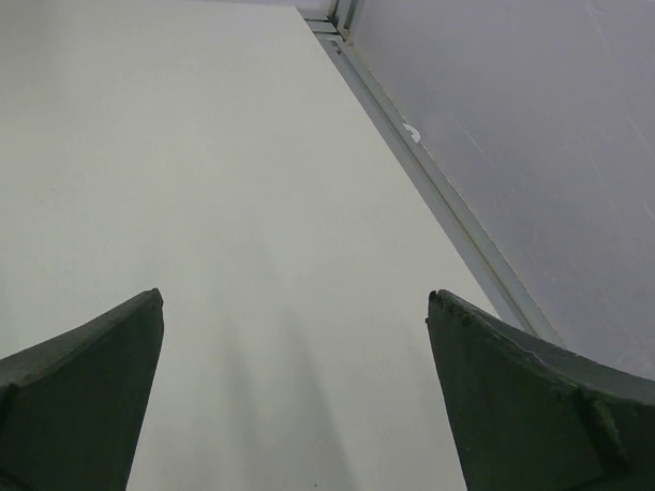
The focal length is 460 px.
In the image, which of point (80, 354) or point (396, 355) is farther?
point (396, 355)

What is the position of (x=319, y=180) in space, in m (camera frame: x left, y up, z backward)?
(0.006, 0.049, -0.350)

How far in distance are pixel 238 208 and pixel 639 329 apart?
0.277 meters

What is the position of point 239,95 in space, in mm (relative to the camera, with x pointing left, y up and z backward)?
(76, 129, -395)

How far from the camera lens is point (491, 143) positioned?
407mm

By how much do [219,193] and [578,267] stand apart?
26.5 cm

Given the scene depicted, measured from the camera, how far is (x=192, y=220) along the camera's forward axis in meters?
0.294

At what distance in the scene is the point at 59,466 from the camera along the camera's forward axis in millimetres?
82

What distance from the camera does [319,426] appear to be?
0.231 m

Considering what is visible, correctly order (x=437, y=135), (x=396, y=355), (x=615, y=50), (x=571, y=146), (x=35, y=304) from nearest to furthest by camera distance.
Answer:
1. (x=35, y=304)
2. (x=396, y=355)
3. (x=615, y=50)
4. (x=571, y=146)
5. (x=437, y=135)

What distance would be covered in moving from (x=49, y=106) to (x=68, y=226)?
0.121 m

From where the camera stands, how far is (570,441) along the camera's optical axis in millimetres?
73

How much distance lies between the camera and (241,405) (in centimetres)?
22.7

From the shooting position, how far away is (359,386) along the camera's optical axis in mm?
251

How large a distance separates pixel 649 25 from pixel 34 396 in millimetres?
359

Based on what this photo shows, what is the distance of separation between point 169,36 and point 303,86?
0.137m

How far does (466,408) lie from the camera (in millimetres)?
117

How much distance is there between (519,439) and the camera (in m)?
0.090

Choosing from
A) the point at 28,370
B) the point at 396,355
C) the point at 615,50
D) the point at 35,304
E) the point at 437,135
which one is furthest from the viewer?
the point at 437,135

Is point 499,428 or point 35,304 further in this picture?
point 35,304

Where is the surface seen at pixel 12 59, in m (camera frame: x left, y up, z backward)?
(0.251, 0.148, -0.351)

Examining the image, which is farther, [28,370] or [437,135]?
[437,135]

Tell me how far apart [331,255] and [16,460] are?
0.243m
